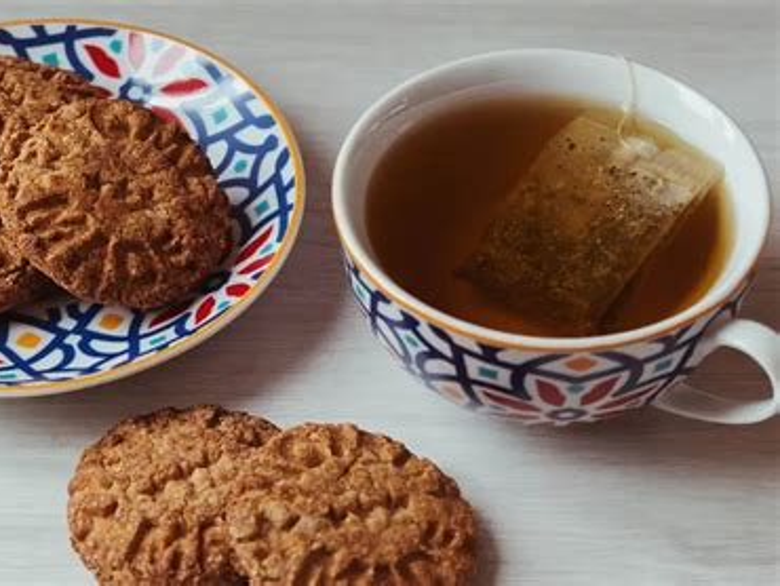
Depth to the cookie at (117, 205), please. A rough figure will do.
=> Its depth is about 50 cm.
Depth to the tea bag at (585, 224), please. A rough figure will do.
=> Its depth is about 48 cm.
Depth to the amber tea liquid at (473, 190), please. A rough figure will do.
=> Its depth is about 50 cm.
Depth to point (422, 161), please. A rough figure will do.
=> Its depth is about 49 cm.
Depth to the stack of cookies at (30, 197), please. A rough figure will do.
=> Its depth is about 49 cm.
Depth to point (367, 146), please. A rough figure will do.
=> Its depth is about 48 cm.
